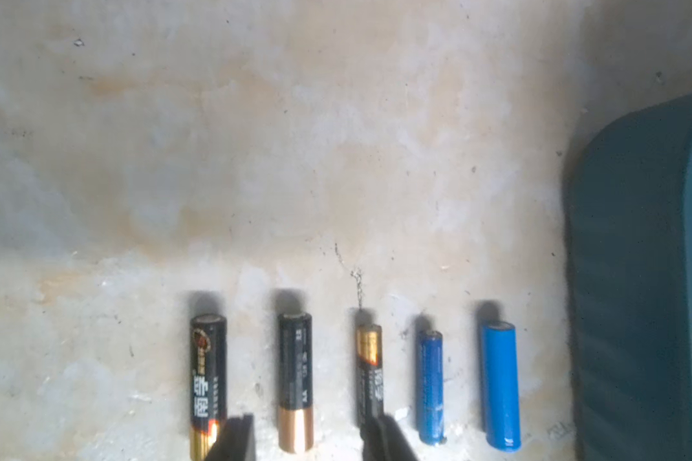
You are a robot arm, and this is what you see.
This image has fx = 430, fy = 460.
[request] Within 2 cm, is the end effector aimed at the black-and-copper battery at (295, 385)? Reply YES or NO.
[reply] NO
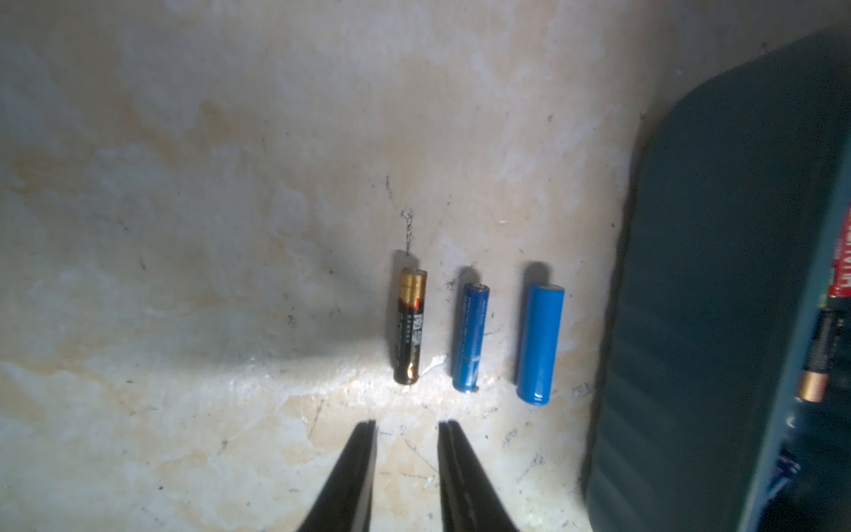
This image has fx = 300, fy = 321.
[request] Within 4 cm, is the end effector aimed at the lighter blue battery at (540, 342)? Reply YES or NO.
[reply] NO
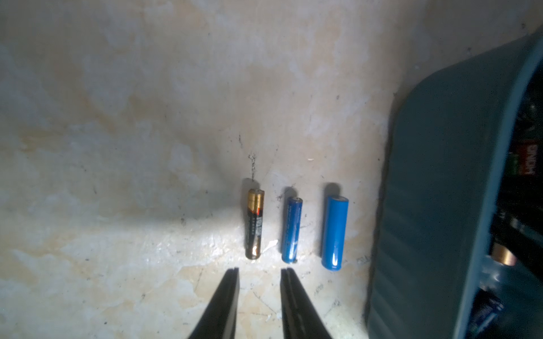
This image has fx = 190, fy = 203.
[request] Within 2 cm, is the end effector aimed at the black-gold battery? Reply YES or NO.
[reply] YES
